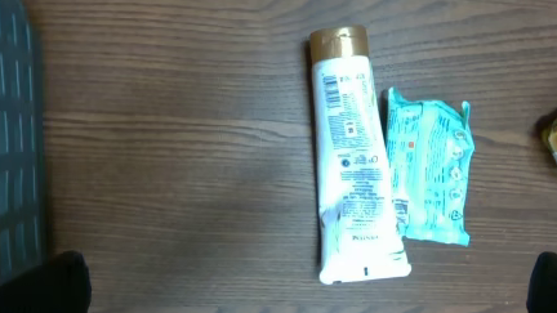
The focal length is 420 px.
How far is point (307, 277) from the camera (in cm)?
36.6
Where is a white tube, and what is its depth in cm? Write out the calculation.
Pixel: (361, 246)
Edge pixels: (340, 29), (366, 279)
Apparent span = sqrt((366 - 340)**2 + (279 - 29)**2) = 251 px
Actual span ~ 20.6 cm
Distance from the camera = focal length * actual span / apparent span = 420 * 20.6 / 251 = 34.5 cm
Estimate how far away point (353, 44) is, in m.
0.332
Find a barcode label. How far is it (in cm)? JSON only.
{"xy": [330, 81], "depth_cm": 33.2}
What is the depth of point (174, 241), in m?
0.353
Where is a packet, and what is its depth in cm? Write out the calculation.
Pixel: (431, 147)
Edge pixels: (425, 239), (432, 100)
Apparent span = sqrt((432 - 425)**2 + (239 - 100)**2) = 139 px
Actual span ~ 11.9 cm
Distance from the camera = focal length * actual span / apparent span = 420 * 11.9 / 139 = 36.0 cm
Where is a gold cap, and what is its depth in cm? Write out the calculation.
Pixel: (342, 41)
Edge pixels: (311, 47), (367, 39)
Apparent span = sqrt((367 - 311)**2 + (47 - 39)**2) = 57 px
Actual span ~ 4.6 cm
Distance from the camera = focal length * actual span / apparent span = 420 * 4.6 / 57 = 33.9 cm
